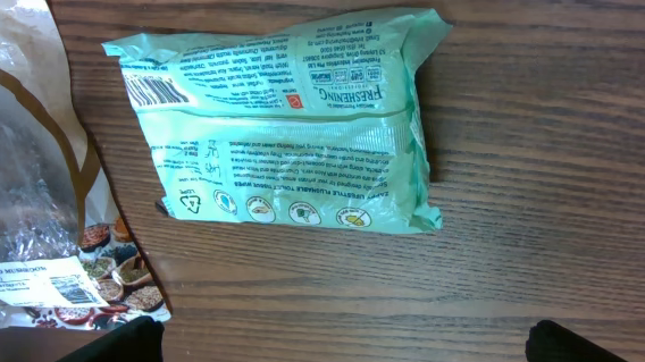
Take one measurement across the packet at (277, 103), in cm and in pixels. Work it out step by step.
Real size ≈ 6.8 cm
Opposite edges: (277, 32), (277, 224)
Size in the image = 224 − 32 = 192 px
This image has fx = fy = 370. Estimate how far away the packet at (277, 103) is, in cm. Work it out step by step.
Distance from the camera = focal length × real size / size in the image = 370 × 6.8 / 192 = 13.1 cm
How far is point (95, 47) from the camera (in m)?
0.152
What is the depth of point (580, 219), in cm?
14.3
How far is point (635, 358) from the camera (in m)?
0.170
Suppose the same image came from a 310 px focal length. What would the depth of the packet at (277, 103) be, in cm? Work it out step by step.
Distance from the camera = focal length × real size / size in the image = 310 × 6.8 / 192 = 11.0 cm
